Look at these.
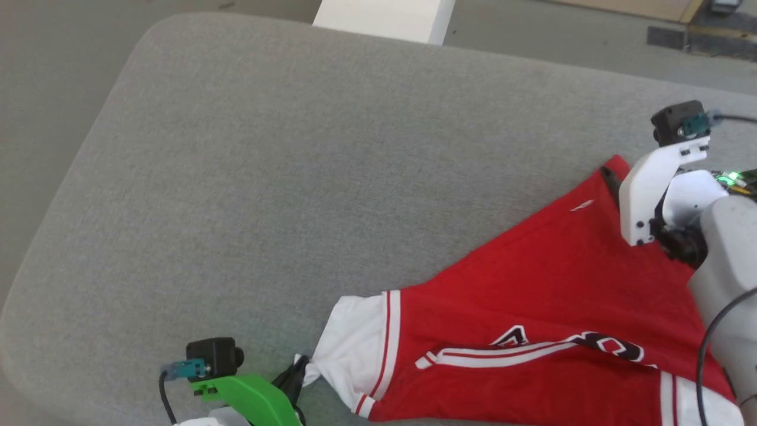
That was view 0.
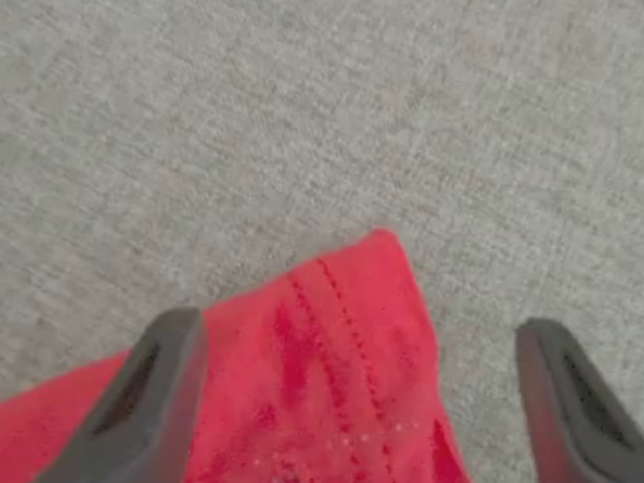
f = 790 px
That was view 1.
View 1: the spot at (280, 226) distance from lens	0.142 m
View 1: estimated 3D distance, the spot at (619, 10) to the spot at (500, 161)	0.048 m
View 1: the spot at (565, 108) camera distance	0.157 m
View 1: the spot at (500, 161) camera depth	0.151 m
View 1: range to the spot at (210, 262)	0.139 m
